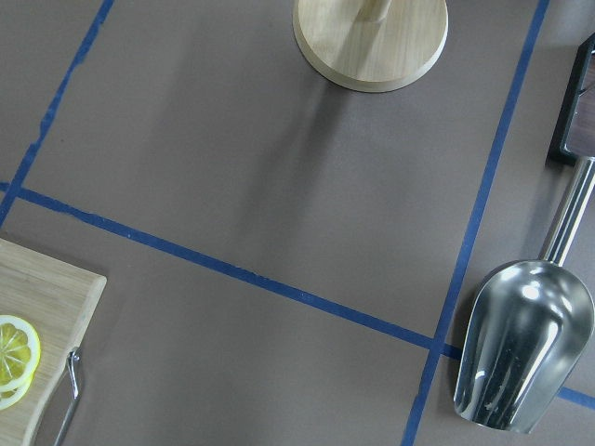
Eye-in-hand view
Estimate the camera's range to point x=526, y=199. Answer: 401 mm
I'd like the distance from the camera to point x=558, y=375. Answer: 345 mm
For this image, determine the depth of point x=542, y=396. Answer: 346 mm
i need the depth for point x=118, y=65 Answer: 406 mm
How far away does point x=65, y=170 sit from the point where this was shot? Answer: 388 mm
